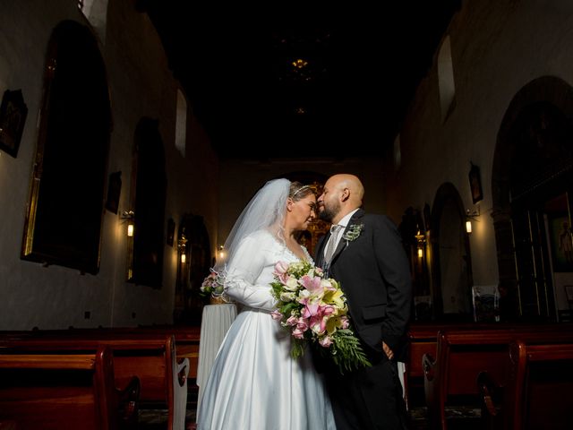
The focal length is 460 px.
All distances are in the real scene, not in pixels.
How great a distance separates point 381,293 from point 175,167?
405 inches

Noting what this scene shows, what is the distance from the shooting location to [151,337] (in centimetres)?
368

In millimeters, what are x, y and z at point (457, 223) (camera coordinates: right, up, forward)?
(4408, -220, 11992)

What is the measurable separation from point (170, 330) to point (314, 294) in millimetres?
4475

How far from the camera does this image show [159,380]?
363 cm

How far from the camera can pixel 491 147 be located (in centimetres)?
823

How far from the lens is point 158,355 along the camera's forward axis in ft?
11.5

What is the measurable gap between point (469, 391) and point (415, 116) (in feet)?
36.9

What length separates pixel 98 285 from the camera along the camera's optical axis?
7.29m

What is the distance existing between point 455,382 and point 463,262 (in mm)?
8495

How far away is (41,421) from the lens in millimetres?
2139

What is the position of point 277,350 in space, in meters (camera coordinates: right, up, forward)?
(-0.05, -0.78, 2.65)

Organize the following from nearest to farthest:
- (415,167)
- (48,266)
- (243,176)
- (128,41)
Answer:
(48,266) → (128,41) → (415,167) → (243,176)

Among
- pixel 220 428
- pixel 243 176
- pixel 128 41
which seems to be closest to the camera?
pixel 220 428

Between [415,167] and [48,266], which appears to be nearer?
[48,266]

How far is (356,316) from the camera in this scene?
8.34ft

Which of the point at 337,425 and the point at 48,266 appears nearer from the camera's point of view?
the point at 337,425

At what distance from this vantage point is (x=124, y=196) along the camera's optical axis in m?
8.41

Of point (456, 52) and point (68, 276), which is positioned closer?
point (68, 276)

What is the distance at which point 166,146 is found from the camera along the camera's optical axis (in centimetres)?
1138

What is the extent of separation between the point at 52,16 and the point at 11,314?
366cm

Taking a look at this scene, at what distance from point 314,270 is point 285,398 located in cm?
73

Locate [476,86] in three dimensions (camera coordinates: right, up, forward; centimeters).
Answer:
(364, 246, 888)
